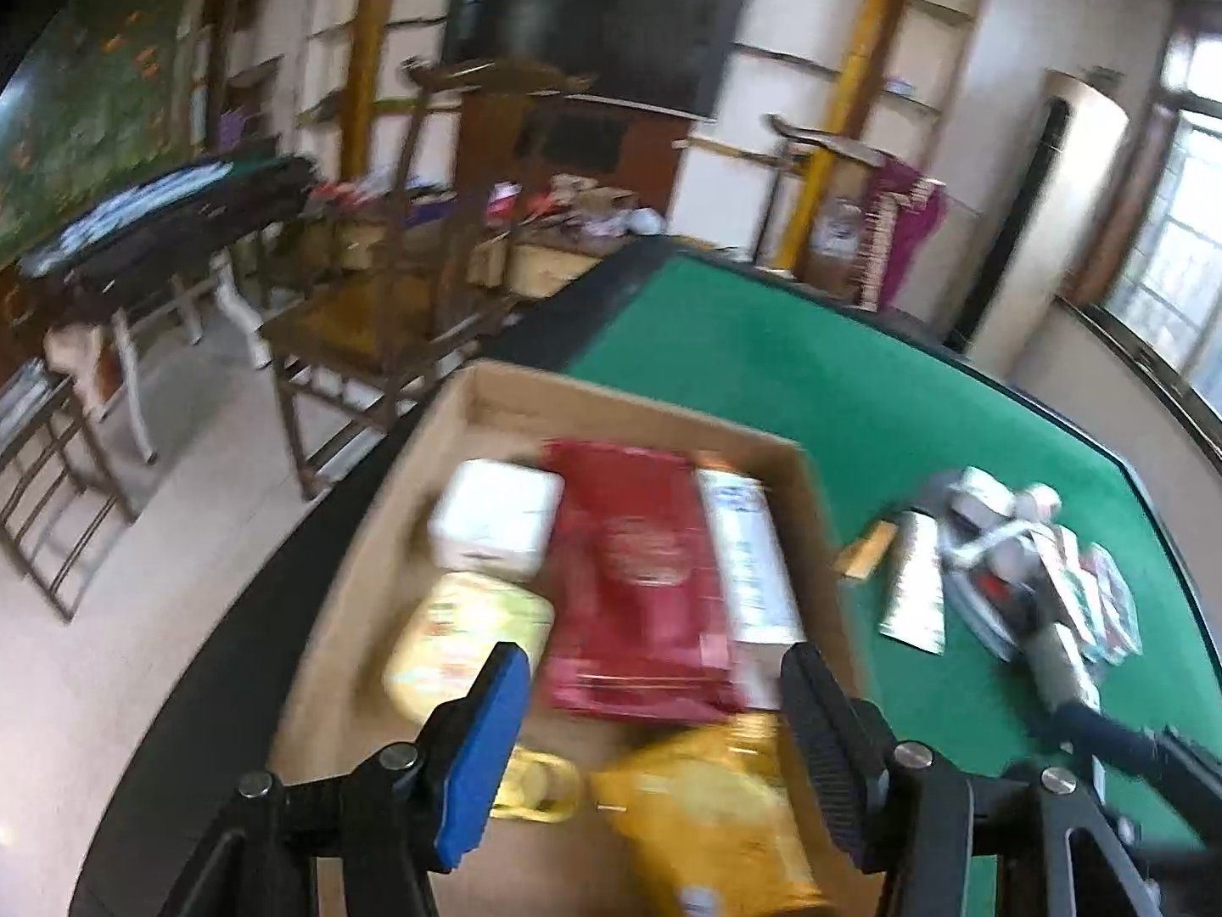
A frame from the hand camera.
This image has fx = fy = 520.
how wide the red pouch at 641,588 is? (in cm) About 7.7 cm, judging by the image.
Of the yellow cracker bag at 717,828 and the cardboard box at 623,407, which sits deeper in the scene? It would be the cardboard box.
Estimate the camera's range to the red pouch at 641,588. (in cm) Somewhere near 21.2 cm.
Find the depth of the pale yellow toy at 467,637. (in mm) About 183 mm.
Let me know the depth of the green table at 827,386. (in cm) That's 46.5 cm.
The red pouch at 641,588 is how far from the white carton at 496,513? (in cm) They're about 7.2 cm apart.
